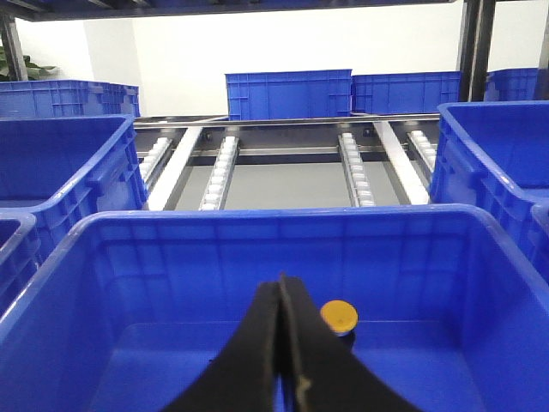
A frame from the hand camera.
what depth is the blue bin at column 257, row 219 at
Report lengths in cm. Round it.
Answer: 45 centimetres
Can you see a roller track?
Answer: Yes
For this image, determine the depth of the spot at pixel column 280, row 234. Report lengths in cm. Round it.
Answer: 46 centimetres
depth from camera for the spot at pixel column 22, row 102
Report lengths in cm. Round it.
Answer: 144 centimetres
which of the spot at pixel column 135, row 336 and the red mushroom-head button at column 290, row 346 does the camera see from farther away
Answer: This photo doesn't show any red mushroom-head button.
